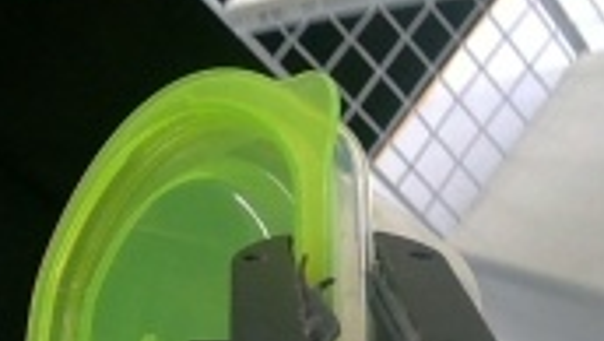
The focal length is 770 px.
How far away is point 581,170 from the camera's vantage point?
1.355ft

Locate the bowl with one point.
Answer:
(173, 272)

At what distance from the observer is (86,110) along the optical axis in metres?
1.223

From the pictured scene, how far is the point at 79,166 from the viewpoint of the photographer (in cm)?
123.0

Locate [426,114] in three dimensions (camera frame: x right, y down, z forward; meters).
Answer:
(0.093, -0.041, 0.589)

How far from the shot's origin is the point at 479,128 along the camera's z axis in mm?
522

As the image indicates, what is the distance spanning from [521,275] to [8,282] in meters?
0.995

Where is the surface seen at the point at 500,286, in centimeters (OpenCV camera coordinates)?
(10.8, 6.4, 41.8)

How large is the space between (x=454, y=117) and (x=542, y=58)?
7.1cm

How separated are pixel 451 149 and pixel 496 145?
0.042 metres

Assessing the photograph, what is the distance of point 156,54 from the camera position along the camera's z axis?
4.123ft

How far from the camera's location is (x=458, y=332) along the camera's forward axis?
0.083 metres

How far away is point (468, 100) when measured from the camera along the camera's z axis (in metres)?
0.563

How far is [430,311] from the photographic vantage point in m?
0.088
